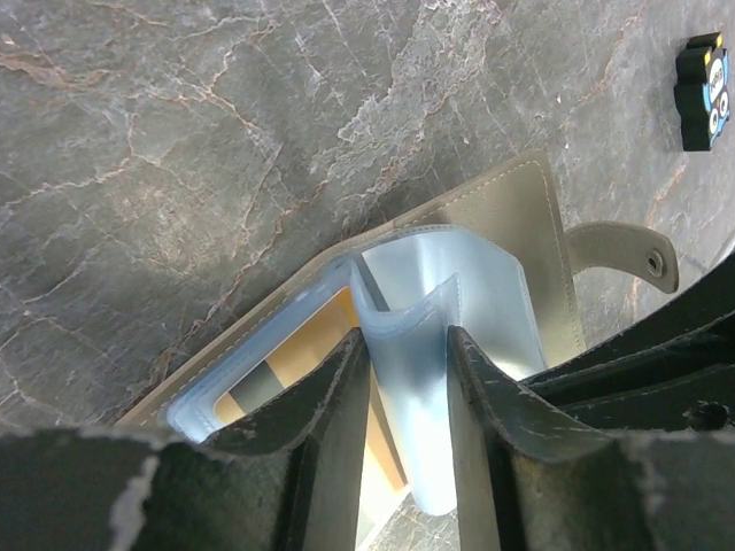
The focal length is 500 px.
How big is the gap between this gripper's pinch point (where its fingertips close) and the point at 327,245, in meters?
0.040

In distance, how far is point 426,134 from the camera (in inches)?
7.19

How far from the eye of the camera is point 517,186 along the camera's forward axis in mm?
167

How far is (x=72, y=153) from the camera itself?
0.383 feet

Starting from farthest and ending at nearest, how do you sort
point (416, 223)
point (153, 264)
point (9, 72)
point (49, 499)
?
point (416, 223) → point (153, 264) → point (9, 72) → point (49, 499)

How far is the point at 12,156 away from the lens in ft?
0.362

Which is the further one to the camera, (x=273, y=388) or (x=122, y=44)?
(x=273, y=388)

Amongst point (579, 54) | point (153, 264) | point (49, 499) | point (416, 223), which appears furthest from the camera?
point (579, 54)

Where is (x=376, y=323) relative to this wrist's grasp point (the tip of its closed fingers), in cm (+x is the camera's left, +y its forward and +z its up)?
(0.9, -0.8, 0.6)

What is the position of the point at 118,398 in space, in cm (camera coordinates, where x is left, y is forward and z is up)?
(6.2, 13.0, -3.1)

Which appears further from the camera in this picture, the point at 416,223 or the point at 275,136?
the point at 416,223

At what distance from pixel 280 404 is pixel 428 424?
7.5 cm

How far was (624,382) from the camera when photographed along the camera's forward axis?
0.145 meters

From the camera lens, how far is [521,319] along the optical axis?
0.155m

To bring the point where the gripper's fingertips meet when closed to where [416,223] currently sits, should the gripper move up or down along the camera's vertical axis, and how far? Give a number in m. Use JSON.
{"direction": "up", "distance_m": 0.037}

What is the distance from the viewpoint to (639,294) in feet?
1.079

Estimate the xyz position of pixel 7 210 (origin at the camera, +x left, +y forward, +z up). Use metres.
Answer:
(0.075, 0.111, 0.014)

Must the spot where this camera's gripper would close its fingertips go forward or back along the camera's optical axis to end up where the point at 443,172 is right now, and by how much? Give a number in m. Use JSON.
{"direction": "forward", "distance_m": 0.043}

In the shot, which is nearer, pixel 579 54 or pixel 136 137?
pixel 136 137

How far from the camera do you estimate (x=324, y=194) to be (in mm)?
159

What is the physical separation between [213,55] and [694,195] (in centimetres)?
38.5

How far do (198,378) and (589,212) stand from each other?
223 millimetres

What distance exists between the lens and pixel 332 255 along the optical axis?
162mm

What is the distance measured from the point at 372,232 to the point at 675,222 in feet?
0.978

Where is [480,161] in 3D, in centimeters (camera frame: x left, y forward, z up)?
(-4.7, 20.3, 4.8)

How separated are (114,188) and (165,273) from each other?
0.024m

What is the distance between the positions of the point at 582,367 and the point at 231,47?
0.453 ft
